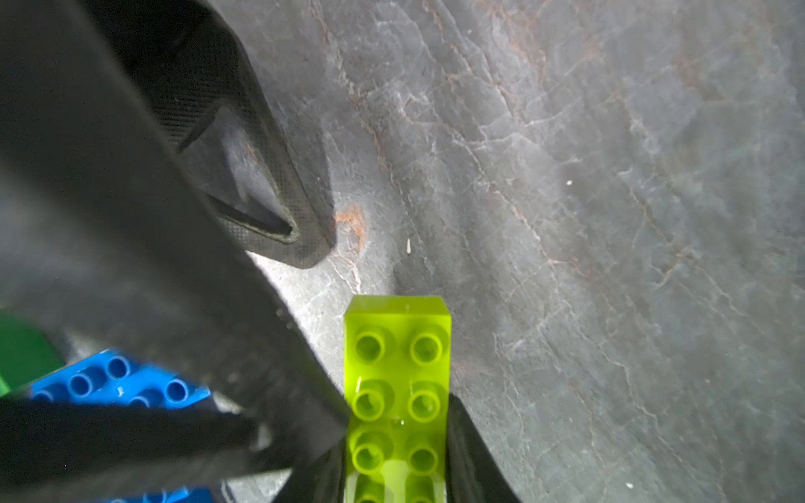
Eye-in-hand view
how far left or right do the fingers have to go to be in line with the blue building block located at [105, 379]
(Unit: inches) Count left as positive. 4.4
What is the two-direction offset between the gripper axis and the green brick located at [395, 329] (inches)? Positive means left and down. 0.0, -1.3
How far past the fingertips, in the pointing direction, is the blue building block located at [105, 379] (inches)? 0.5
